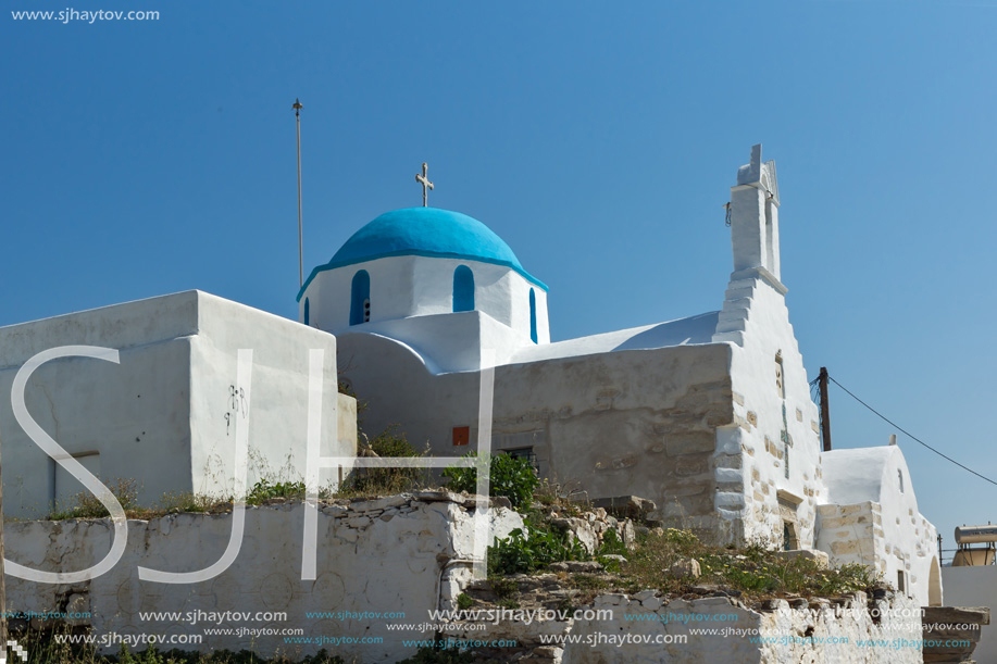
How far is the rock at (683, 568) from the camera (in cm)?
801.6
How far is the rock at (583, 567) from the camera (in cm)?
838.3
